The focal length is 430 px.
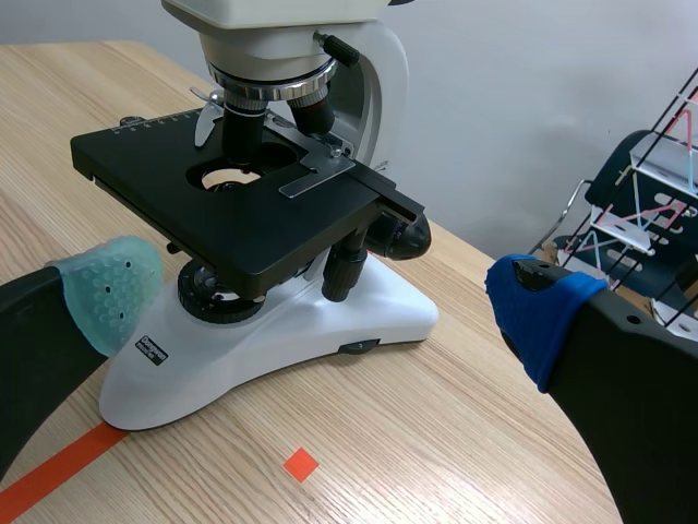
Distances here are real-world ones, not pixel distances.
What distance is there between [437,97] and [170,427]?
3.640 ft

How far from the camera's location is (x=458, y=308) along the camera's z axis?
19.59 inches

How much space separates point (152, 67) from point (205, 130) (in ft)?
2.052

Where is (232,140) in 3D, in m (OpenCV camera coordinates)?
(-0.071, -0.069, 0.244)

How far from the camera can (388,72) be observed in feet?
0.871

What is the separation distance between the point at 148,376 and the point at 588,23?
1249 mm

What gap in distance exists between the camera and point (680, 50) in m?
1.066

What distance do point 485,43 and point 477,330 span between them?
906mm

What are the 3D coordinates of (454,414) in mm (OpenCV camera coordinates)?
(89, 140, 387)

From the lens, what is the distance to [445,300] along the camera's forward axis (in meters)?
0.502

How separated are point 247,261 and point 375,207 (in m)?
0.103

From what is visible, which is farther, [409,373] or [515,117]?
[515,117]

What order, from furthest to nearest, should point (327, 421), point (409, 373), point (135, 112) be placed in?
point (135, 112), point (409, 373), point (327, 421)

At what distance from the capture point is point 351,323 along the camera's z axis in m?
0.371

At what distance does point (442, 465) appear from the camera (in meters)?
0.347

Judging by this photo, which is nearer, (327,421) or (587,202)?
(327,421)

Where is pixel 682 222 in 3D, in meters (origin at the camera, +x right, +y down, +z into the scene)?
(0.885, -0.102, 1.142)

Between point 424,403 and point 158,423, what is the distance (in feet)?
0.725

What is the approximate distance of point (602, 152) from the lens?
1.283m

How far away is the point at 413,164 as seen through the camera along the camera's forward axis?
132.7 cm

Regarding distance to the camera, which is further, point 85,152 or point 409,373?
point 409,373

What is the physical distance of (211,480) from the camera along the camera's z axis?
29.1 cm

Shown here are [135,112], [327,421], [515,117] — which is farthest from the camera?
[515,117]
